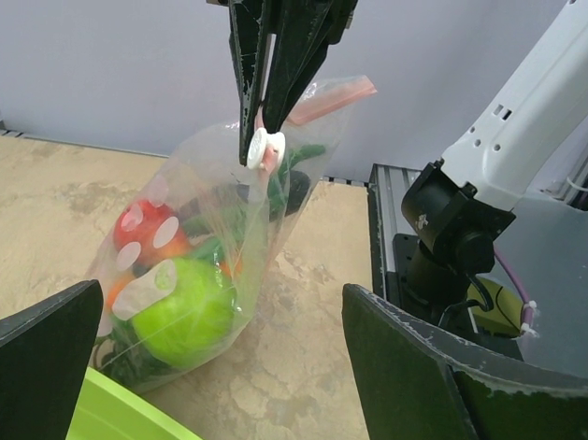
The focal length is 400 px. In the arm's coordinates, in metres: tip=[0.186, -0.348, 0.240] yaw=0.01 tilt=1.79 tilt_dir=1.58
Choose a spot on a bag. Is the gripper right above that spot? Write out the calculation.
Bag: at (183, 324)
Going straight down, the gripper lands: below the picture
Error right in the picture ≈ -0.028 m
Error up in the picture ≈ 0.070 m
Picture right, in the arm's axes = (cos(yaw), sin(yaw)) = (cos(0.01), sin(0.01)) = (1.000, 0.010)
Picture up, in the arm's axes = (-sin(yaw), cos(yaw)) = (-0.010, 1.000)
Move = error right * picture right + error up * picture up = -0.028 * (1.000, 0.010) + 0.070 * (-0.010, 1.000) = (-0.029, 0.070) m
Goal = tip + move = (0.186, -0.348) + (-0.029, 0.070) = (0.157, -0.278) m
Length of the move = sqrt((-0.029)^2 + 0.070^2) = 0.076 m
Lined up (within 0.02 m)? 0.076 >= 0.02, so no
